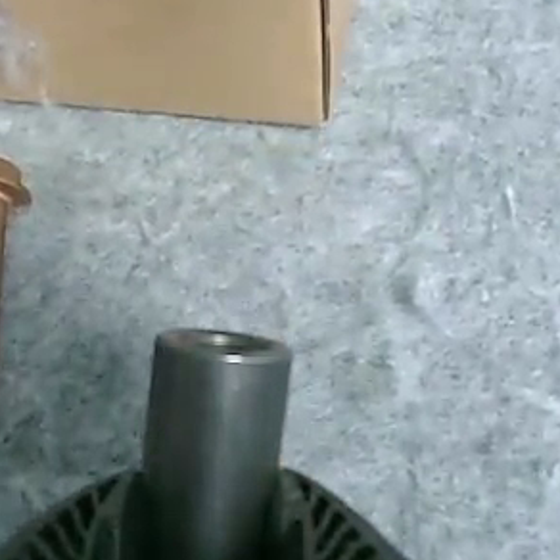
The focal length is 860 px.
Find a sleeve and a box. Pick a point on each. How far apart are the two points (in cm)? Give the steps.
Sleeve: at (215, 447), depth ~ 11.8 cm
Box: at (35, 35), depth ~ 21.2 cm
Gap across the image ~ 10.0 cm
Depth gap = 21.2 - 11.8 = 9.4 cm
Distance = sqrt(gap across the image**2 + depth gap**2) = sqrt(10.0**2 + 9.4**2) = 13.7 cm
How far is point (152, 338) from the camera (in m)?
0.206
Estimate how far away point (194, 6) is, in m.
0.197
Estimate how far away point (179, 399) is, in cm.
11.9
